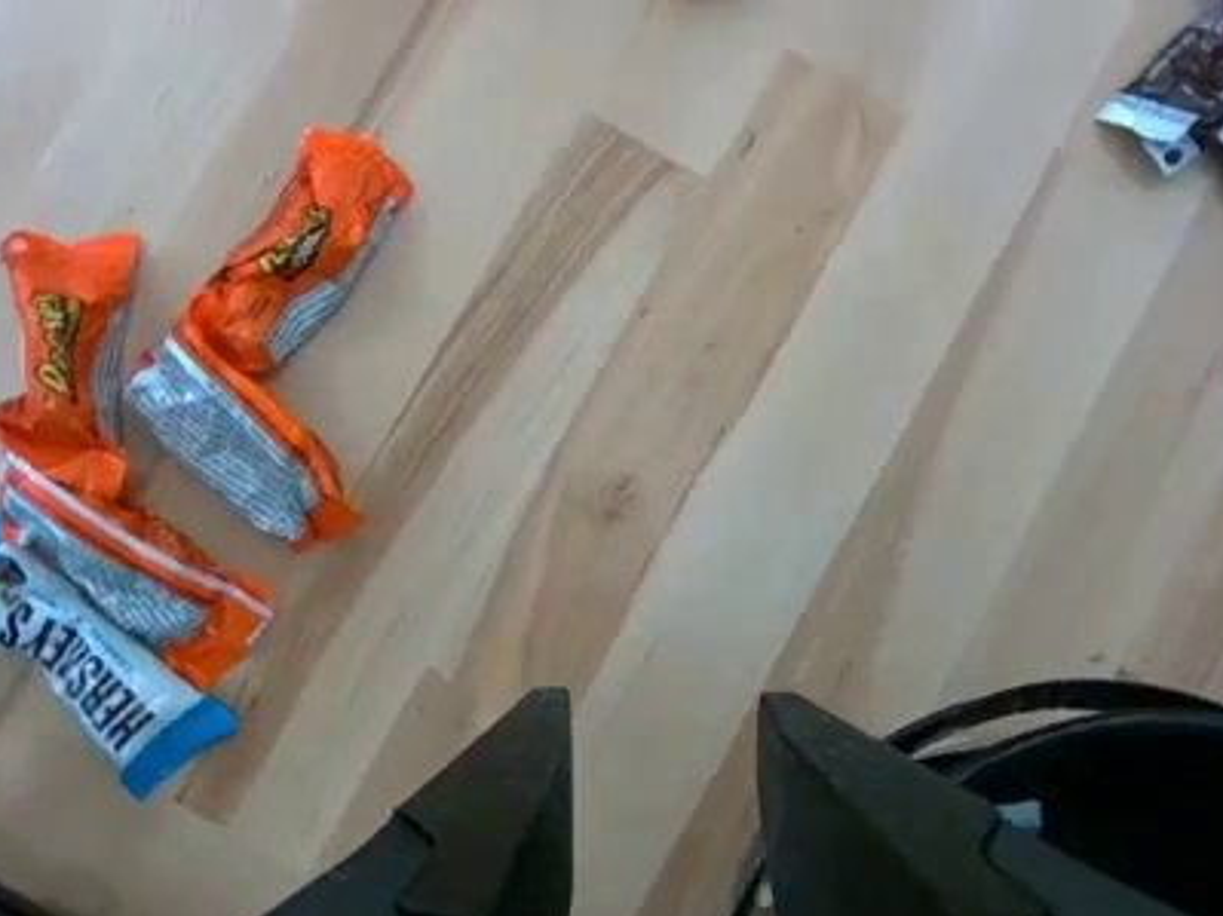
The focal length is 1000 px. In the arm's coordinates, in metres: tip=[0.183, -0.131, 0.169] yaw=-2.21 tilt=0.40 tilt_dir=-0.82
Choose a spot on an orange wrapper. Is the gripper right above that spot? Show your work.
Orange wrapper: at (56, 427)
Spot straight below the gripper: (570, 656)
Error right in the image ≈ -0.137 m
Error up in the image ≈ 0.062 m
Image right, in the arm's axes = (cos(yaw), sin(yaw)) = (cos(-2.21), sin(-2.21)) = (-0.597, -0.803)
Image up, in the arm's axes = (-sin(yaw), cos(yaw)) = (0.803, -0.597)
Move = error right × image right + error up × image up = -0.137 × (-0.597, -0.803) + 0.062 × (0.803, -0.597) = (0.132, 0.073) m
New position = tip + move = (0.183, -0.131) + (0.132, 0.073) = (0.315, -0.058) m
Distance to move = √(0.132² + 0.073²) = 0.151 m
Lined up (within 0.02 m)? 0.151 ≥ 0.02, so no
